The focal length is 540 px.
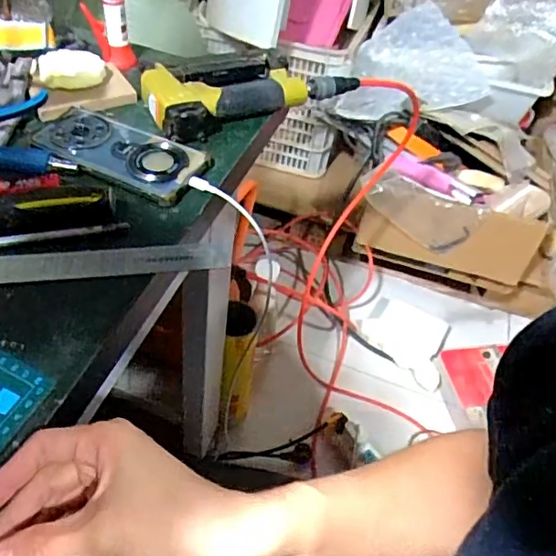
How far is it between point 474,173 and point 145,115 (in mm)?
822

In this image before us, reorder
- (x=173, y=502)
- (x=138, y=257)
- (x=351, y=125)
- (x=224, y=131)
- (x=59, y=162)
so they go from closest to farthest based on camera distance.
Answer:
(x=173, y=502), (x=138, y=257), (x=59, y=162), (x=224, y=131), (x=351, y=125)

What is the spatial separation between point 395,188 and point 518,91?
36.2 centimetres

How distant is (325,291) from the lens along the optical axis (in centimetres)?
136.5

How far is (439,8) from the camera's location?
3.970ft

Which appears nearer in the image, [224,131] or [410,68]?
[224,131]

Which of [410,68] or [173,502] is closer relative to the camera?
[173,502]

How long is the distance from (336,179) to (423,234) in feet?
1.356

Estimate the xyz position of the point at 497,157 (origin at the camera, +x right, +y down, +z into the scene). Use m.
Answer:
(0.465, -0.259, 1.170)

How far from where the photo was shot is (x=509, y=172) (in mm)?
1165

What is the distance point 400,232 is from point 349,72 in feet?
1.301

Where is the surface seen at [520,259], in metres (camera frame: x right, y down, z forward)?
(0.519, -0.045, 1.213)

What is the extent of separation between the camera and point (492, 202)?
1203 mm

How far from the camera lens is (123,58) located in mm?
624

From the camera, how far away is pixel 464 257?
1.208m

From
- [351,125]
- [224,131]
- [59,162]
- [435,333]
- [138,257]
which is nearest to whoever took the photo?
[138,257]

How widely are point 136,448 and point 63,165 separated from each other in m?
0.285

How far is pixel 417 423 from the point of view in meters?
1.209

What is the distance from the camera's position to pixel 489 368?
48.70 inches

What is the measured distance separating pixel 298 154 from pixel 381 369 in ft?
1.981

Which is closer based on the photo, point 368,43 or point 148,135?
point 148,135

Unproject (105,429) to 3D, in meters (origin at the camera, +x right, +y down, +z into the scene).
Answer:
(-0.097, 0.084, 0.306)

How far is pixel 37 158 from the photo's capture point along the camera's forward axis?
46.3 centimetres
